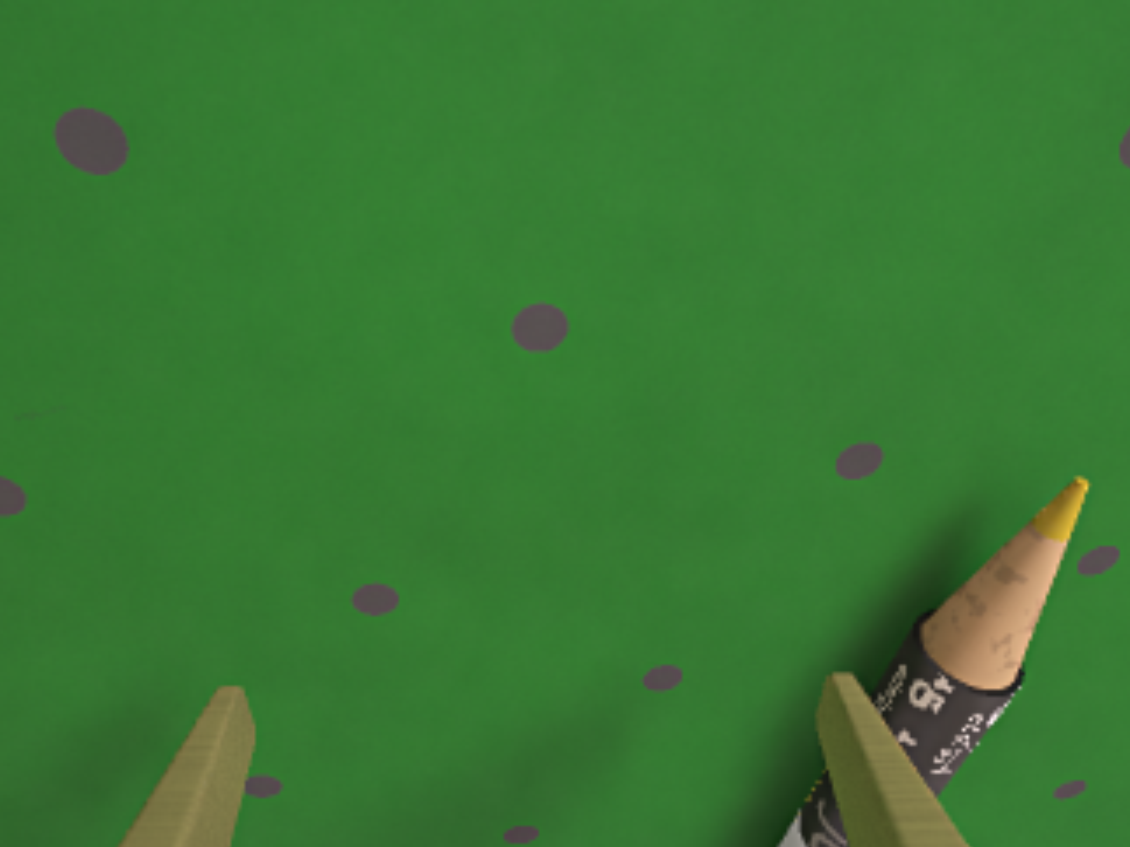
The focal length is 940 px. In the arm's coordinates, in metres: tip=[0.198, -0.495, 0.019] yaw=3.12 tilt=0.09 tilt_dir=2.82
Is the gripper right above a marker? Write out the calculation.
Marker: pixel (932, 722)
Going straight down, the gripper lands at: (525, 601)
Error right in the image ≈ 0.060 m
Error up in the image ≈ -0.018 m
Image right, in the arm's axes = (cos(yaw), sin(yaw)) = (cos(3.12), sin(3.12)) = (-1.000, 0.022)
Image up, in the arm's axes = (-sin(yaw), cos(yaw)) = (-0.022, -1.000)
Move = error right × image right + error up × image up = 0.060 × (-1.000, 0.022) + (-0.018) × (-0.022, -1.000) = (-0.060, 0.019) m
Target = tip + move = (0.198, -0.495) + (-0.060, 0.019) = (0.138, -0.476) m
Length of the move = √((-0.060)² + 0.019²) = 0.063 m
Lined up (within 0.02 m)? 0.063 ≥ 0.02, so no
